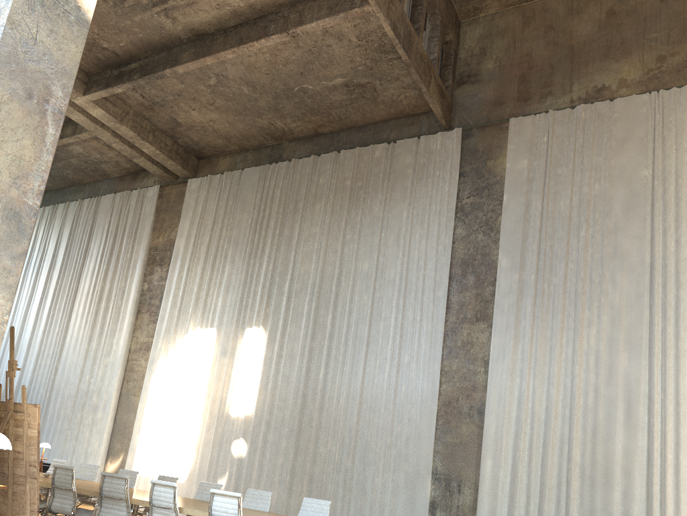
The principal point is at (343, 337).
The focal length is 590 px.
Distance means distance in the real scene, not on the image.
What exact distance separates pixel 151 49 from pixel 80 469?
8468mm

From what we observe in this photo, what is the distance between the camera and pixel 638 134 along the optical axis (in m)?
10.4

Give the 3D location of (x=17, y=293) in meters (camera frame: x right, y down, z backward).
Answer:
(-10.28, -1.38, -18.57)

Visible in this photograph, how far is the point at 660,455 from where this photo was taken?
8.92 m

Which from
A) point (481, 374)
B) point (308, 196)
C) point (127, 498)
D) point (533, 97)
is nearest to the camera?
point (127, 498)

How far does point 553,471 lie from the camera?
956cm

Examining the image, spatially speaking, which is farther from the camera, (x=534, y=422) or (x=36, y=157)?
(x=534, y=422)

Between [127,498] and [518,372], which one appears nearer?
[127,498]

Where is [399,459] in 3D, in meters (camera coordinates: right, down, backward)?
(1.03, 2.23, -10.87)

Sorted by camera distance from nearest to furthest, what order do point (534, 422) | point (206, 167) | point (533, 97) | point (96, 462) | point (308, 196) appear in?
point (534, 422)
point (533, 97)
point (308, 196)
point (96, 462)
point (206, 167)

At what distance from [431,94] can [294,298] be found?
505 cm

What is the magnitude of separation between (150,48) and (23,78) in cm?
887

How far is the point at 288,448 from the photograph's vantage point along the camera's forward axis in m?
12.1

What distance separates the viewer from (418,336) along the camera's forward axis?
11378 millimetres

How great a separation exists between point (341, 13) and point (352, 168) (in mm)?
3806

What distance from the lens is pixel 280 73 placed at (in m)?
12.4

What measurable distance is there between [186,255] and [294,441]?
20.3 ft

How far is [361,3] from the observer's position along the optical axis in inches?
382

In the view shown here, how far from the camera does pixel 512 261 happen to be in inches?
428

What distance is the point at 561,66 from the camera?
38.3 feet

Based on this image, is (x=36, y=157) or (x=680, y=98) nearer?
(x=36, y=157)

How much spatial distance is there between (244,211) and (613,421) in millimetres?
9657

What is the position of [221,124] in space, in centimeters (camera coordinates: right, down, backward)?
(-301, -523, -1448)
